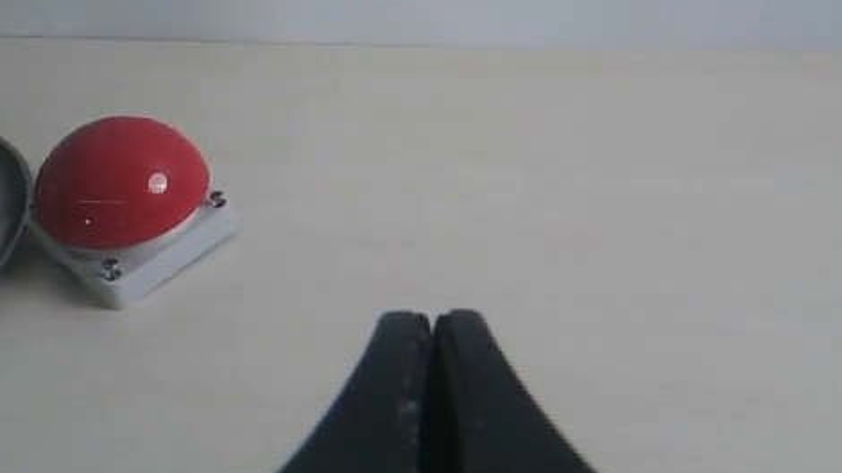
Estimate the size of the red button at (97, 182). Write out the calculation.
Actual span ≈ 8.9 cm
Edge pixels: (36, 182), (208, 182)
Span in the image = 208 − 36 = 172 px
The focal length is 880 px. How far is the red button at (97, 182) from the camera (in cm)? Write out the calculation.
Distance from the camera = focal length × actual span / span in the image = 880 × 8.9 / 172 = 45.5 cm
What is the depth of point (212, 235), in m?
0.501
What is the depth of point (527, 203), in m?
0.542
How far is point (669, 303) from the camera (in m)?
0.473
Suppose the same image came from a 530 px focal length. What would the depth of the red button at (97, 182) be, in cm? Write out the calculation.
Distance from the camera = focal length × actual span / span in the image = 530 × 8.9 / 172 = 27.4 cm
